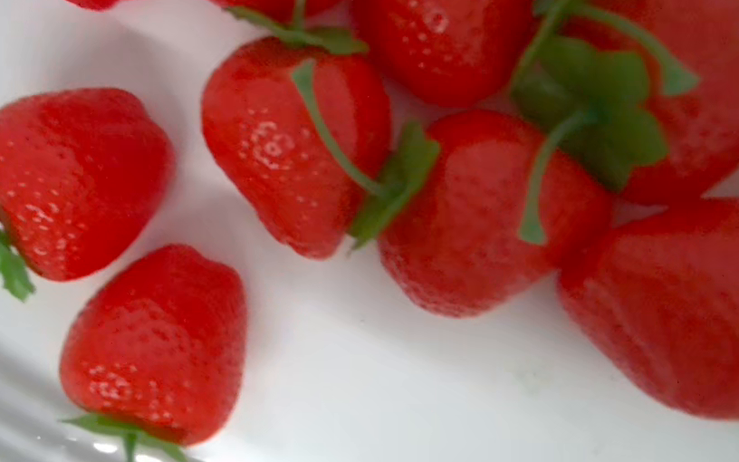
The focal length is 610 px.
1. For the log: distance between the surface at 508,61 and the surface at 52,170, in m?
About 0.096 m.
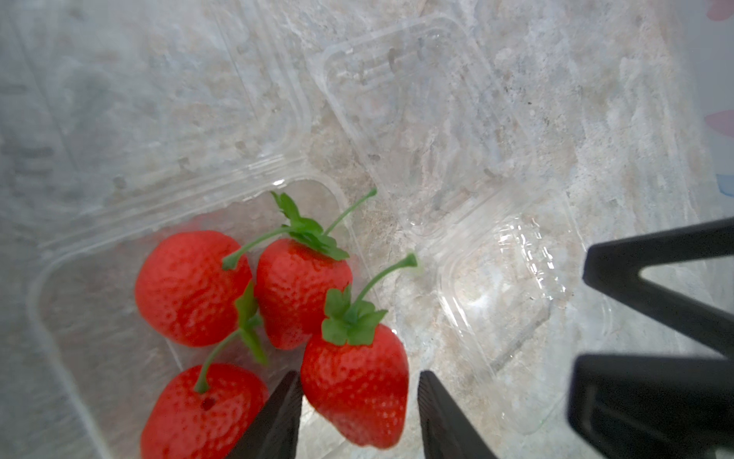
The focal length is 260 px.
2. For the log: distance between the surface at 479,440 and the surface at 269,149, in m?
About 0.129 m.
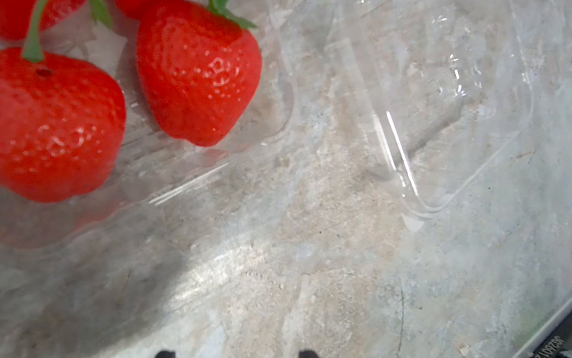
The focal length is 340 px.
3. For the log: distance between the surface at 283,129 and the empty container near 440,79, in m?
About 0.108 m.
